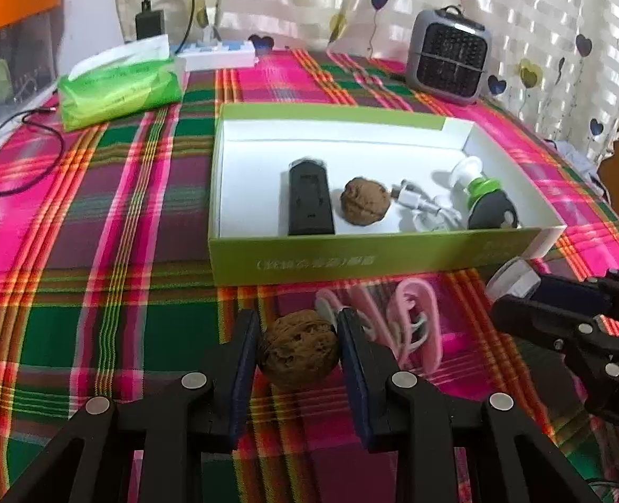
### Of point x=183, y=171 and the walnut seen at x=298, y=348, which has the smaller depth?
walnut seen at x=298, y=348

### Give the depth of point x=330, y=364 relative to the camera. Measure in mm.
106

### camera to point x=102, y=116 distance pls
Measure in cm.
25.3

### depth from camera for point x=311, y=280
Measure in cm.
16.7

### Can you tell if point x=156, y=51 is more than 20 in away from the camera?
no

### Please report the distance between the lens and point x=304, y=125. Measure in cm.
25.3

